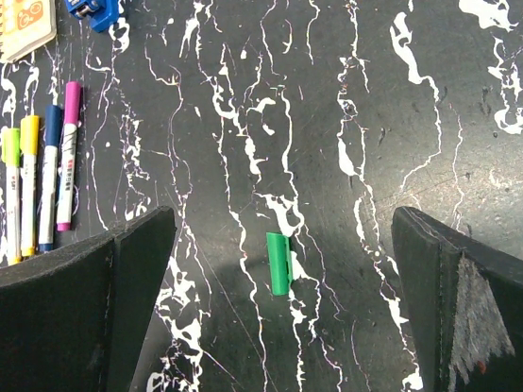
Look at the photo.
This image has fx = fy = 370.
Prompt: Would you be wrong to say the magenta cap at (74, 90) is in neither the centre nor the left of the picture?
Response: Yes

Prompt: If paper is unrolled rightward across the image from beyond both, which of the magenta cap at (74, 90) or the green pen cap at (278, 243) vanishes under it first?
Response: The magenta cap

Prompt: Taking the top-left corner as the origin, which would have the maximum y pixel coordinate, the magenta cap at (74, 90) or the green pen cap at (278, 243)?
Response: The green pen cap

Prompt: In image coordinates where y increases downward, which object has the bigger y value: the magenta cap at (74, 90) or the green pen cap at (278, 243)?
Response: The green pen cap

